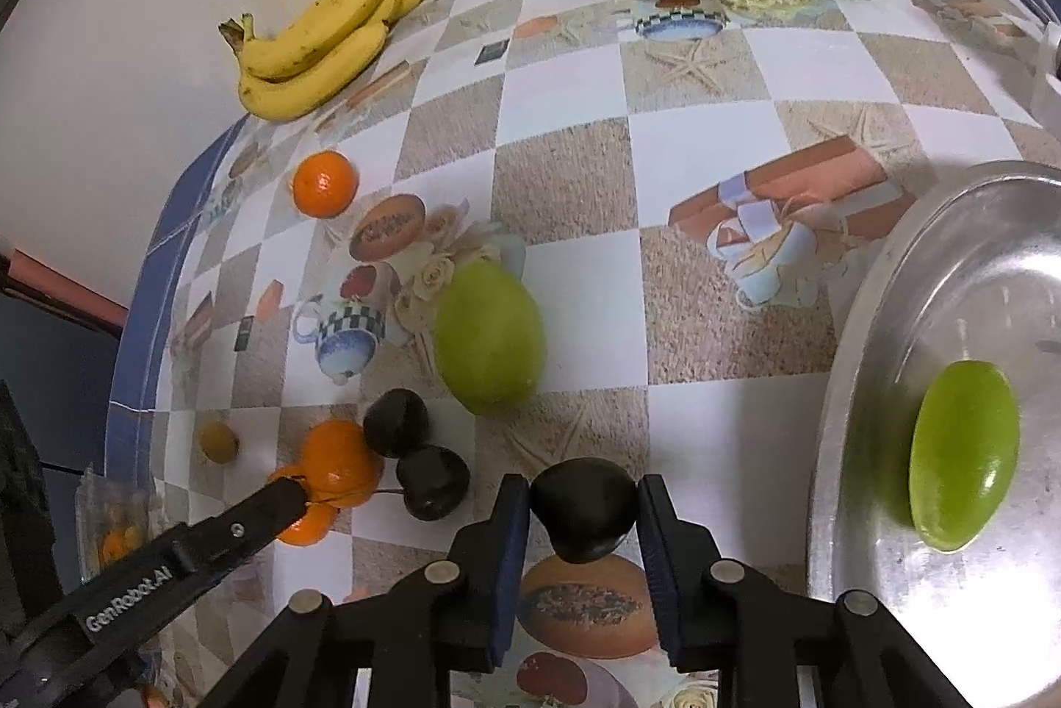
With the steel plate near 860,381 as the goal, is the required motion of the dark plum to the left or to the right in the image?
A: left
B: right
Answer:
B
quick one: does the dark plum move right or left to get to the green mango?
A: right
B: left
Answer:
A
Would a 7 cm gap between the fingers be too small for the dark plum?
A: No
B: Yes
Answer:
A
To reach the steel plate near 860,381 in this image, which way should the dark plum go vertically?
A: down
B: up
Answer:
B
